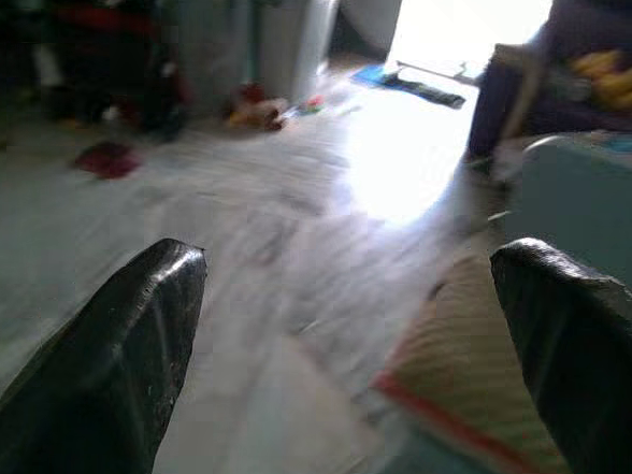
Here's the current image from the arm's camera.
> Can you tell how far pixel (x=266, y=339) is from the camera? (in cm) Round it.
Approx. 107 cm.
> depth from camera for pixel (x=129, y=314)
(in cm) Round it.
Approx. 7 cm.
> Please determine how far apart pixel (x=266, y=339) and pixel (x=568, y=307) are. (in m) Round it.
Approx. 1.04 m.
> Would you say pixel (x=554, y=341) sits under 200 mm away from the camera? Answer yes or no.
Yes.
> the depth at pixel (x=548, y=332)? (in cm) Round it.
Approx. 8 cm.
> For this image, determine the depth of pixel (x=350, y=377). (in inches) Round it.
Approx. 40 in.
